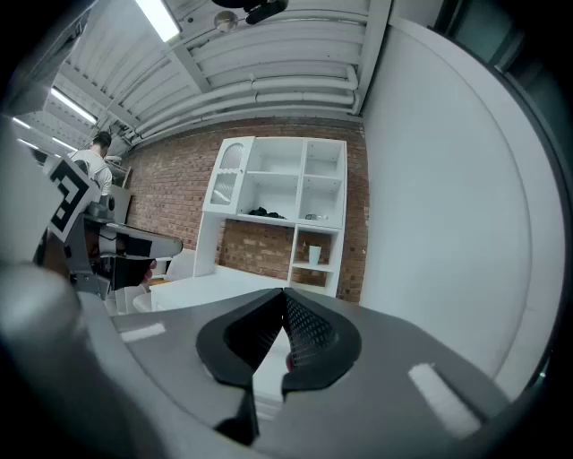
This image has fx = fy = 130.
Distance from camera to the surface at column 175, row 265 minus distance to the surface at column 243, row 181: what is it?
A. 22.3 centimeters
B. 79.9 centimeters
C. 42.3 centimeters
A
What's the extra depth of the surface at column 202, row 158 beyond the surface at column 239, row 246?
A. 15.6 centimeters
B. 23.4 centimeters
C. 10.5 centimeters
B
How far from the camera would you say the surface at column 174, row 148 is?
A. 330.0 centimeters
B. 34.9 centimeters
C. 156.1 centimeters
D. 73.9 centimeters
C
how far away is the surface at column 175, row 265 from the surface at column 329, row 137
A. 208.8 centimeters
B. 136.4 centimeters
A
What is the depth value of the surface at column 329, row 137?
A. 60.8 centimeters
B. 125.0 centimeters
B
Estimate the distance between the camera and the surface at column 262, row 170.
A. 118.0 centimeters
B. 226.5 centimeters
A
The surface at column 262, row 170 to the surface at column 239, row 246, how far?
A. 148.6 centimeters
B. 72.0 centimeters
B
